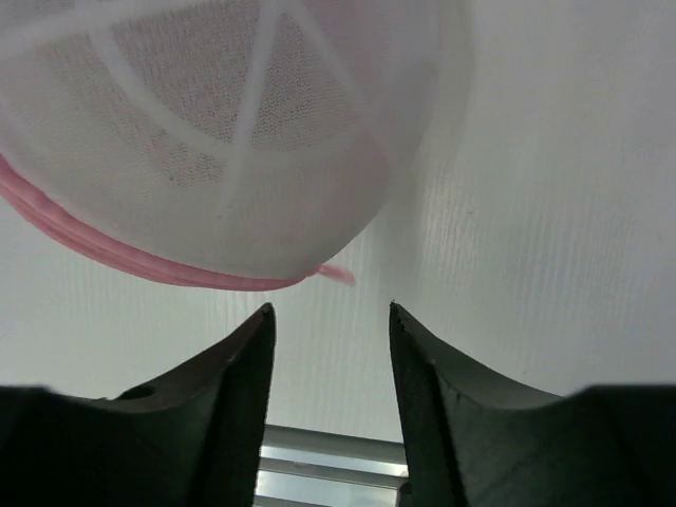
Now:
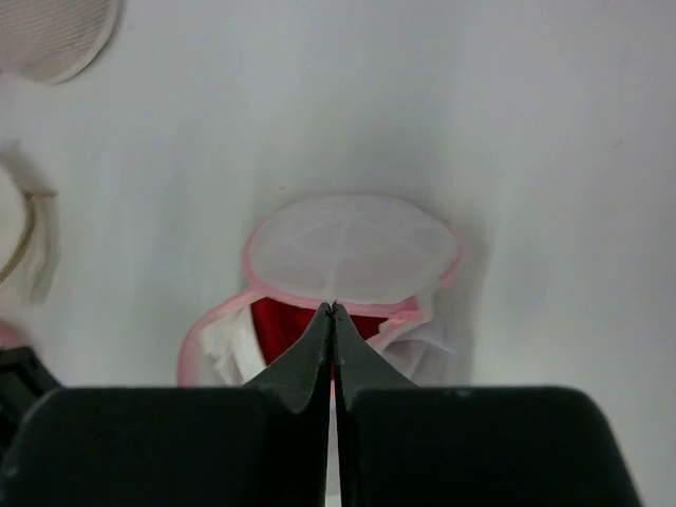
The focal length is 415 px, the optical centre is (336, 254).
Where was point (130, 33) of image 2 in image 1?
out of view
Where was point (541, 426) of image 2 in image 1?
on the gripper
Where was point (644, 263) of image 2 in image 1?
out of view
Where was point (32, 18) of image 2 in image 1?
out of view
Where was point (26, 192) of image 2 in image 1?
out of view
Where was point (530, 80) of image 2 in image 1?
out of view
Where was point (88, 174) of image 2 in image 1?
out of view
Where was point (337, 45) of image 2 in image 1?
out of view
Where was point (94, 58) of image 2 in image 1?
out of view
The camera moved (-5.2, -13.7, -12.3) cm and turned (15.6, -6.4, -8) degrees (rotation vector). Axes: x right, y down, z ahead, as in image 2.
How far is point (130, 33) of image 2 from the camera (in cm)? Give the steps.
Same point in image 1: out of view, so can't triangulate
Depth ≈ 45.1 cm
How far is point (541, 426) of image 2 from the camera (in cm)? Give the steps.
Same point in image 1: it moves with the camera, so can't triangulate
Depth ≈ 3.2 cm
